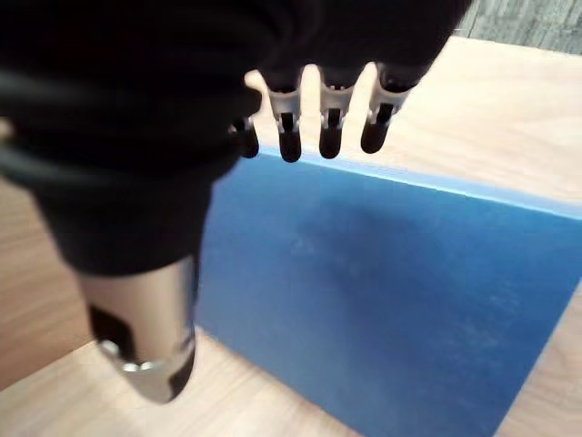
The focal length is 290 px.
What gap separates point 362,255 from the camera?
0.19 m

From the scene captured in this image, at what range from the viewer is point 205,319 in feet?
1.07

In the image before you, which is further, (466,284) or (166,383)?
(466,284)

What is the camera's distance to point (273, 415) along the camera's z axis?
275 millimetres

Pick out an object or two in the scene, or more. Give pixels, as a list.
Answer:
- blue folder (382,301)

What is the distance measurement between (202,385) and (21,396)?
178 millimetres

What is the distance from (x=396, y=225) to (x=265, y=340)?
170mm

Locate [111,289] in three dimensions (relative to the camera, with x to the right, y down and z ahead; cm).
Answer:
(-4.0, 1.3, 6.9)

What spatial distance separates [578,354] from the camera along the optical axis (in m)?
0.23

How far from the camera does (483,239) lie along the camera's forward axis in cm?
14.9

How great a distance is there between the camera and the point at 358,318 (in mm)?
207

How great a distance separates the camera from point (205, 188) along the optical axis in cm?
6.2

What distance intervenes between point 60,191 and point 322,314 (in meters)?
0.20

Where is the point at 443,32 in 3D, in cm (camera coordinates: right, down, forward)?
(4.1, -5.0, 7.0)

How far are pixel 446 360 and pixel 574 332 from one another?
0.14m

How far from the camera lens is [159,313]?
78 millimetres

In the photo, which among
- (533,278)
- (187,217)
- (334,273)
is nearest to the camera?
(187,217)
